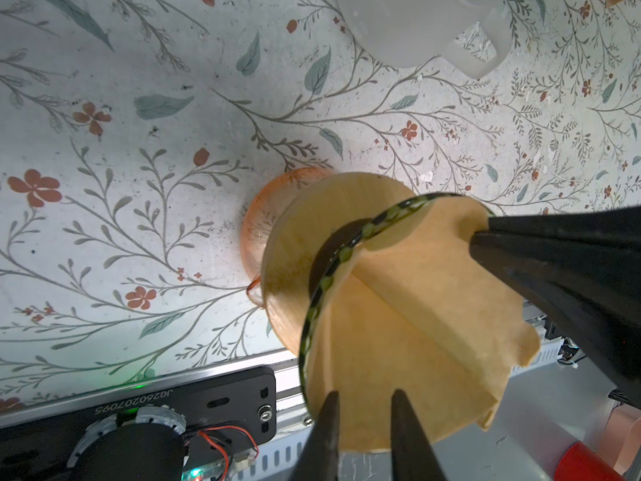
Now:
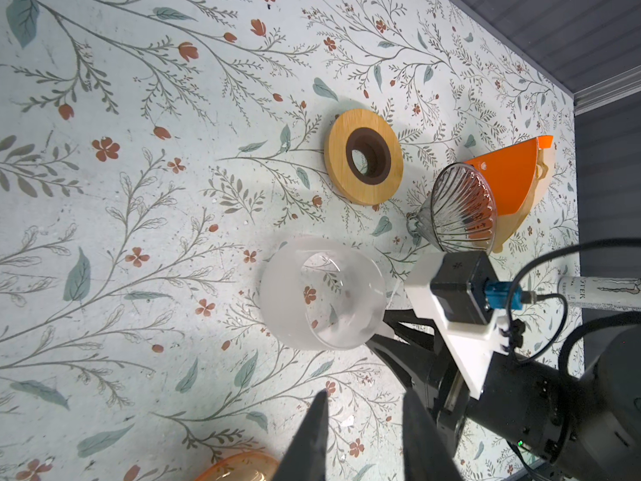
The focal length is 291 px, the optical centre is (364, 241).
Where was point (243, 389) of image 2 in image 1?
[315, 96]
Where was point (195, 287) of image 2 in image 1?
out of view
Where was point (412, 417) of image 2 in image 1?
on the gripper
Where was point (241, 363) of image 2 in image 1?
[312, 59]
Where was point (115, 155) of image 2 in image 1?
out of view
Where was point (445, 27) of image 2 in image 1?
out of view
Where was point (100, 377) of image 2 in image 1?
[141, 15]
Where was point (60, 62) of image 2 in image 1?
out of view
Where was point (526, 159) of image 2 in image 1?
out of view
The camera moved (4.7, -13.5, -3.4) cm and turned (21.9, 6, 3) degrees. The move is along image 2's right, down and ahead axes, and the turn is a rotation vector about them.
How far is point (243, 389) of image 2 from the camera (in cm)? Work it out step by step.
Match in image 1: (315, 96)
Lens distortion: small, but non-square pixels can throw off triangulation
Depth ≈ 26.3 cm
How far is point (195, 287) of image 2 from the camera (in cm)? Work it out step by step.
Match in image 1: out of view, so can't triangulate
Depth ≈ 24.7 cm
